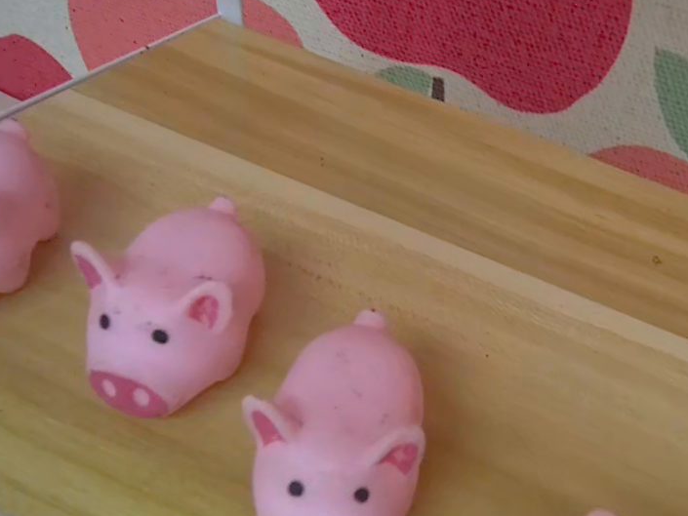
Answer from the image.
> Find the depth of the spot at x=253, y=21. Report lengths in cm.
roughly 43.5 cm
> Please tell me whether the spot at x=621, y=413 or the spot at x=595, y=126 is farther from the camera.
the spot at x=595, y=126
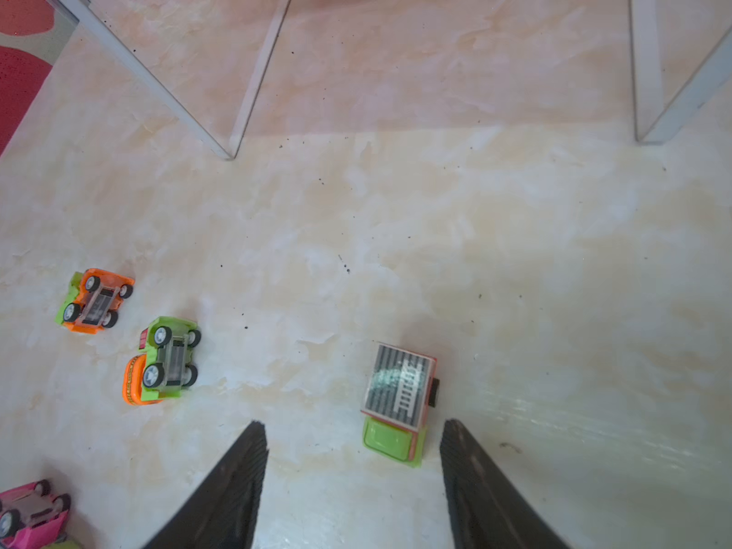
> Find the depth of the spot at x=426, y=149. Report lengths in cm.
roughly 20.5 cm
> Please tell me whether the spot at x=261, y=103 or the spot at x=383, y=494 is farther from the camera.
the spot at x=261, y=103
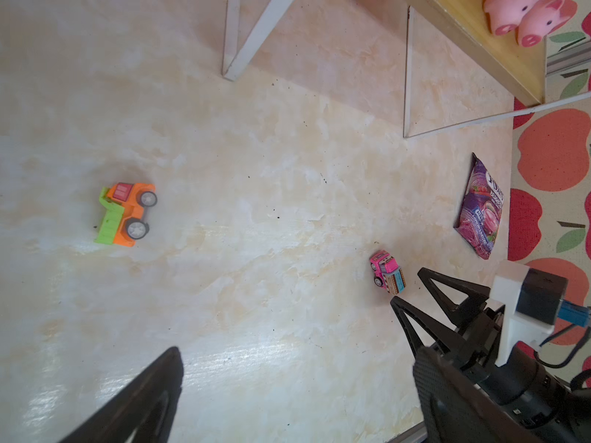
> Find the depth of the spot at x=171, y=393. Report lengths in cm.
roughly 8.8 cm
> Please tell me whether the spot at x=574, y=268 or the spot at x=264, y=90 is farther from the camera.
the spot at x=574, y=268
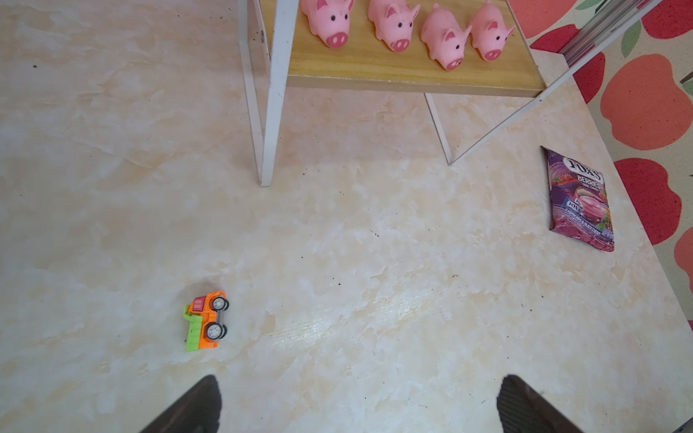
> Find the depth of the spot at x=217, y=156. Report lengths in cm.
roughly 34.4 cm
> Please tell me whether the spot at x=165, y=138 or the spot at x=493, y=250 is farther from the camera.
the spot at x=493, y=250
